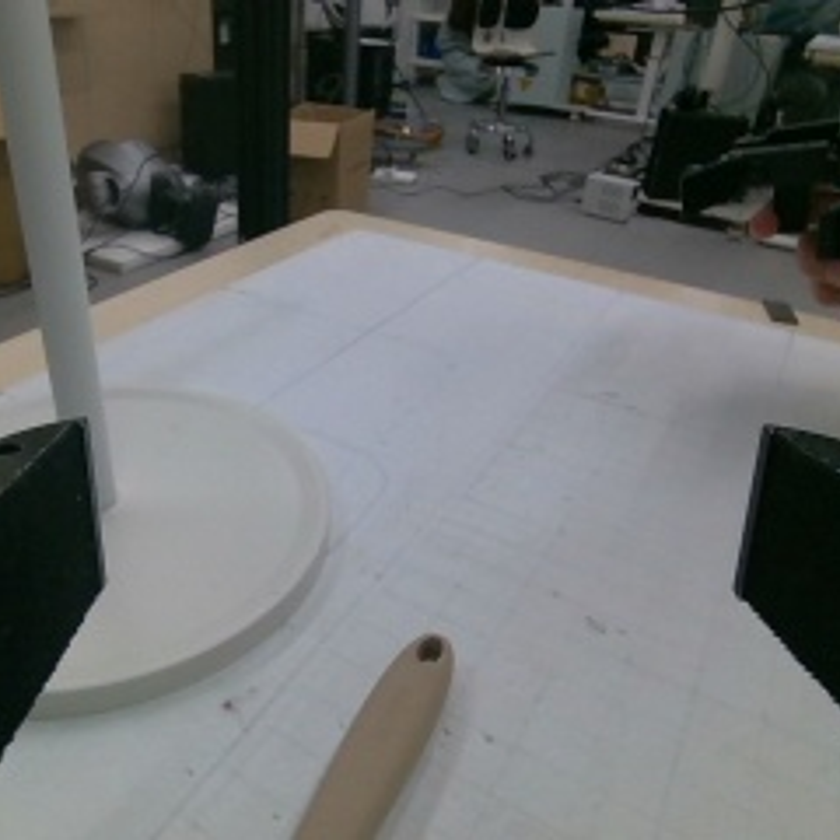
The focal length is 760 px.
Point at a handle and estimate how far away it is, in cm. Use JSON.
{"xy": [365, 778], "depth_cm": 22.6}
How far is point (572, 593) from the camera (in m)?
0.317
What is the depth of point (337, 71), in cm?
387.6
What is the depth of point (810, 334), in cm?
57.7
